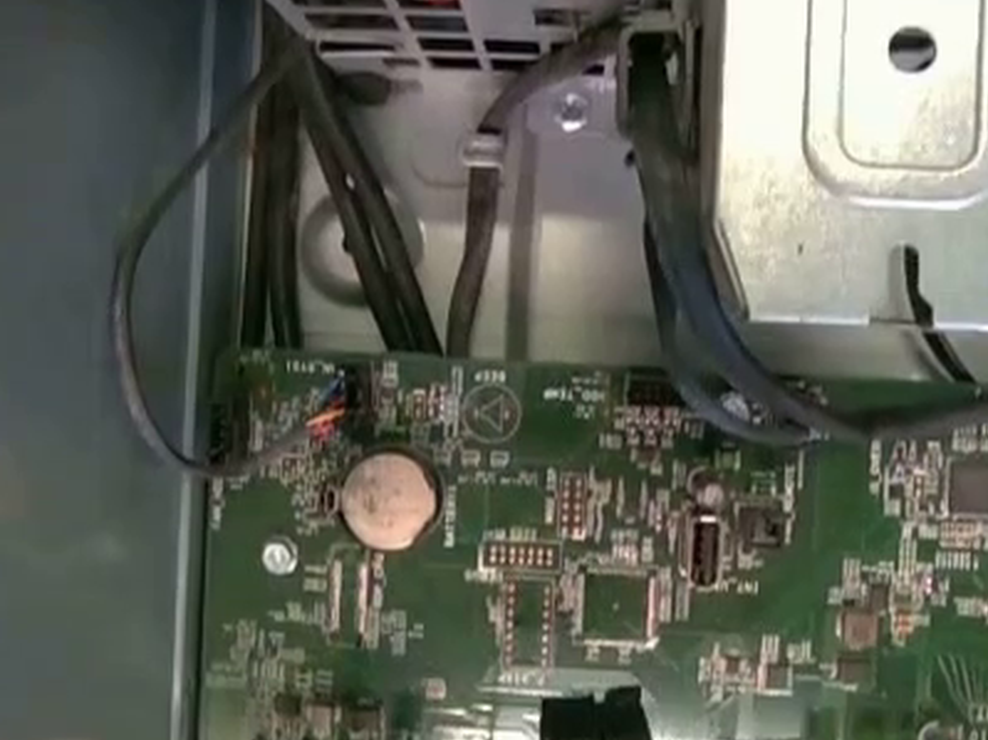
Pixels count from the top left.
1. To tow the silver drive cage over to the coin battery at pixel (390, 498), which way should the robot drag it, left or right?
left
2. Is it false that the silver drive cage is closer to the camera than the coin battery at pixel (390, 498)?
no
3. To push the silver drive cage off the farther of the photo's left and right edges, which side of it do I poke, left or right?
right
